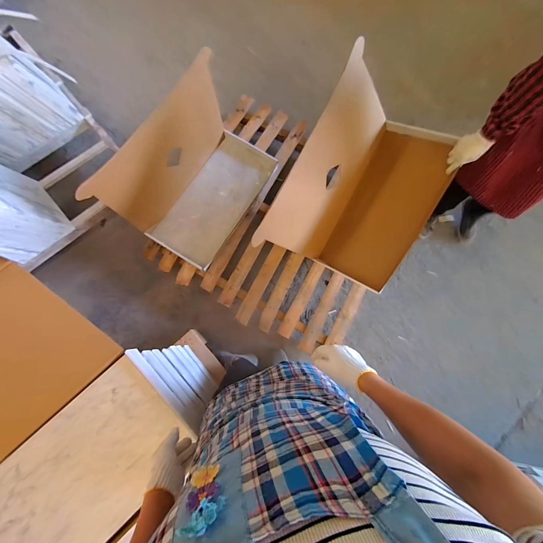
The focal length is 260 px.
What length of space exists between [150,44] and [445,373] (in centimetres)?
286.5

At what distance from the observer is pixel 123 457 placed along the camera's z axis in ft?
2.13

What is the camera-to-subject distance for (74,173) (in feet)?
4.23

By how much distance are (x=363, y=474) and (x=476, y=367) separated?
57.42 inches

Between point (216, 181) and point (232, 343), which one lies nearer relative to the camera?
point (232, 343)

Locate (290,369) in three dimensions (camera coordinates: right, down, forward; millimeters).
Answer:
(50, 258, 688)

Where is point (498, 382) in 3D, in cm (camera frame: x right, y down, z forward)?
(110.2, 54.0, 126.5)

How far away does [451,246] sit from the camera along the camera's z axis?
1397 millimetres

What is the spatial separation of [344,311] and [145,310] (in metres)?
0.95

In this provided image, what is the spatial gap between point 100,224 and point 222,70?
137.9 centimetres

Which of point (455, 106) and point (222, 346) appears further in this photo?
point (455, 106)

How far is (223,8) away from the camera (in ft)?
6.61

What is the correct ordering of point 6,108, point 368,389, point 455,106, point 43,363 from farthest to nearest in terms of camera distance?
point 455,106
point 6,108
point 43,363
point 368,389

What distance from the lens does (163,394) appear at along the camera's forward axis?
68.0cm

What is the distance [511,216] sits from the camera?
3.452ft

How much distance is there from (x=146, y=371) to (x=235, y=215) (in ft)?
2.52

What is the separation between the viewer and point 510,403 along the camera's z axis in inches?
49.36

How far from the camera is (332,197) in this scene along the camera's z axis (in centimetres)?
103.1

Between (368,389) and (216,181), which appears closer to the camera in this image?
(368,389)

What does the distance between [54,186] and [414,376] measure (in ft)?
6.44

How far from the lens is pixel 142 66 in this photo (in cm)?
197.8

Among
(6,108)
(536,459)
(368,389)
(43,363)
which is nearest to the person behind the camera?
(368,389)

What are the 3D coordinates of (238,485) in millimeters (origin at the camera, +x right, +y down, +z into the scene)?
(-26, 167, 204)
